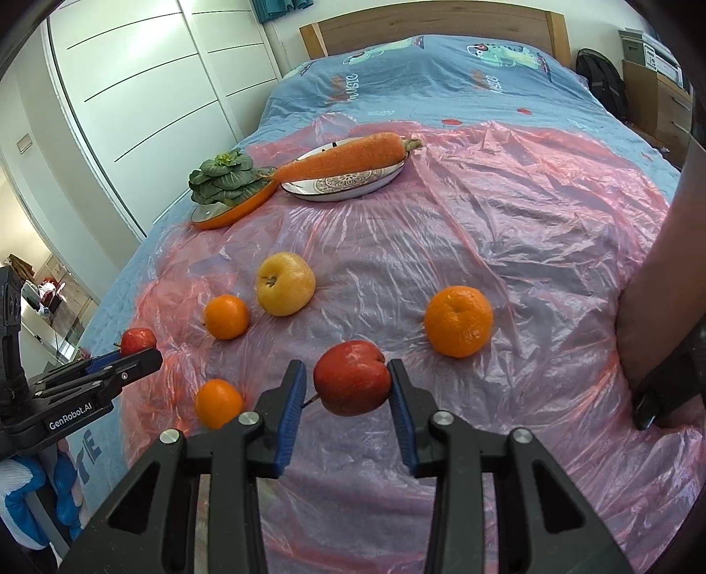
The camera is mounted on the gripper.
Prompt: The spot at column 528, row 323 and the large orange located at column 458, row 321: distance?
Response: 0.056 m

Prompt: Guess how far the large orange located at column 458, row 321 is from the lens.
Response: 0.148 m

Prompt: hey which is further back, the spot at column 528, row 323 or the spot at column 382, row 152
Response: the spot at column 382, row 152

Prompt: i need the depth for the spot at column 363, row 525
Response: 0.107 m

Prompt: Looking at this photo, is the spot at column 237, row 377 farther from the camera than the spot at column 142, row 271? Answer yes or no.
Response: no

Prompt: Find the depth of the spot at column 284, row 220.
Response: 0.305 m

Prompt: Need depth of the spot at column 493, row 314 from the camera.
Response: 0.164 m

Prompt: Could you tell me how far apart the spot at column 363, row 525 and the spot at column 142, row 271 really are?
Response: 0.494 m

